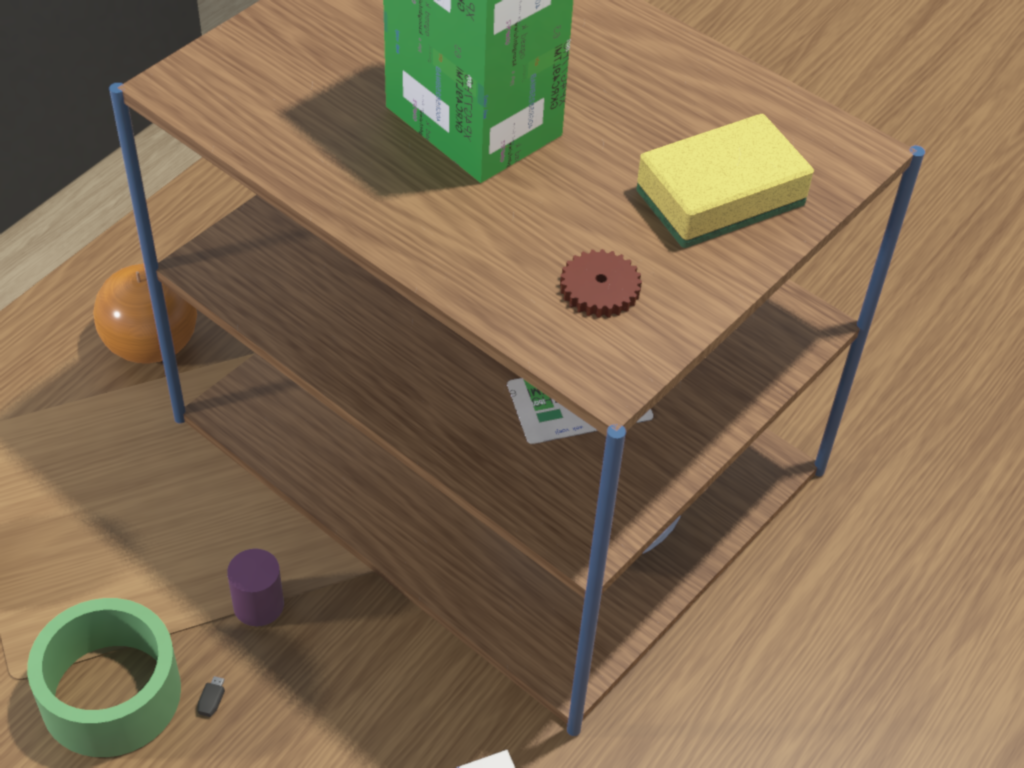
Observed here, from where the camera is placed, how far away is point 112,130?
2611 millimetres

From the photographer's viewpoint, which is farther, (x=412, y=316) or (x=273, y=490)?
(x=273, y=490)

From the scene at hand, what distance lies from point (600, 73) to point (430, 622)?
0.406 metres

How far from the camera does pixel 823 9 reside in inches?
64.33

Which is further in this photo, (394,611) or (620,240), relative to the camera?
(394,611)

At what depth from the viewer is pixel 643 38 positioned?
1.065 m

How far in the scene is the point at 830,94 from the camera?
5.089ft

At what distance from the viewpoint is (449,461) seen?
104.1 centimetres

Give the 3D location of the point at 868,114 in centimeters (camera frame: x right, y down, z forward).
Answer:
(33.6, -25.4, 153.5)

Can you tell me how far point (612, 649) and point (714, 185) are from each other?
1.208ft

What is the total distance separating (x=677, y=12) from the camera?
1.622 metres

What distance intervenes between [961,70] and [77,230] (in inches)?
57.57

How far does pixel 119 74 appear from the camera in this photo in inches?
100.70

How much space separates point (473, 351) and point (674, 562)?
0.229m

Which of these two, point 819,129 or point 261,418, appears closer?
point 819,129

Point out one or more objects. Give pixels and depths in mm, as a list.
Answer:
- sponge (723, 180): 939 mm
- cylinder (255, 587): 1123 mm

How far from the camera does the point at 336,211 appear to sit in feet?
3.125

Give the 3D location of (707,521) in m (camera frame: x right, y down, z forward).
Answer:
(0.146, 0.103, 1.216)
